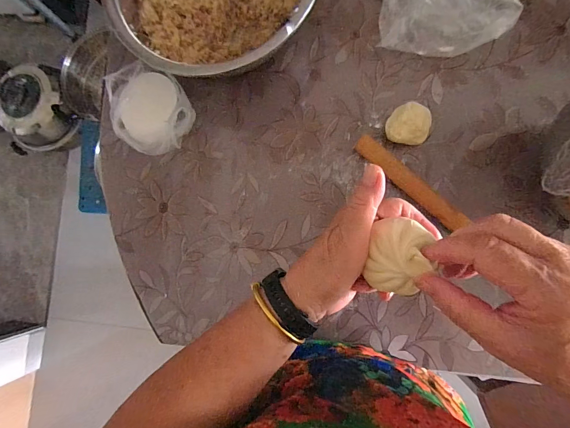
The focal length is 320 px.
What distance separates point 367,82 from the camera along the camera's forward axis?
1.704 ft

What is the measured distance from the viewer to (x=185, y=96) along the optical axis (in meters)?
0.518

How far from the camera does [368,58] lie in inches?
20.55

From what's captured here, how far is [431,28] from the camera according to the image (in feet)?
1.613

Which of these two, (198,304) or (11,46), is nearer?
(198,304)

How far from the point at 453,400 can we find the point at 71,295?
5.244 ft

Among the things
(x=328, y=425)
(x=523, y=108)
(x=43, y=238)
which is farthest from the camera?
(x=43, y=238)

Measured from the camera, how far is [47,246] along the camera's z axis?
1429 millimetres

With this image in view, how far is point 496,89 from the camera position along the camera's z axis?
0.500m

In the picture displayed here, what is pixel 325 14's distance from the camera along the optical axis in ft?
1.752

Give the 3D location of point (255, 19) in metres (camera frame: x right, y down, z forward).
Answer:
(-0.048, -0.320, 0.529)

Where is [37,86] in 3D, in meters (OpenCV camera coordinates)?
(-0.961, -0.497, 1.248)

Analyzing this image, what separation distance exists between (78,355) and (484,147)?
1.795m

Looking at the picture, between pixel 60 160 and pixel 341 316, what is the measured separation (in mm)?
1419

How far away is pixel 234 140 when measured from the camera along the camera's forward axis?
0.541 metres

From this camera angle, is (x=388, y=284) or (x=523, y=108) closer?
(x=388, y=284)

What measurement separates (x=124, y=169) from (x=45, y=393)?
4.776 ft

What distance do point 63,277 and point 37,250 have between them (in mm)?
167

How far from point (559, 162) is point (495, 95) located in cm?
19.5

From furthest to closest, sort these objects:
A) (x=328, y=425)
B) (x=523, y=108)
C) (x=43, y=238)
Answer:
(x=43, y=238)
(x=523, y=108)
(x=328, y=425)

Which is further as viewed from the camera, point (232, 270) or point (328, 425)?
point (232, 270)

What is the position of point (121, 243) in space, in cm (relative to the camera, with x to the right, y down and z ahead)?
(-27.8, 5.1, 54.7)

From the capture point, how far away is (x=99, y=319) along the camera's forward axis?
5.084 feet
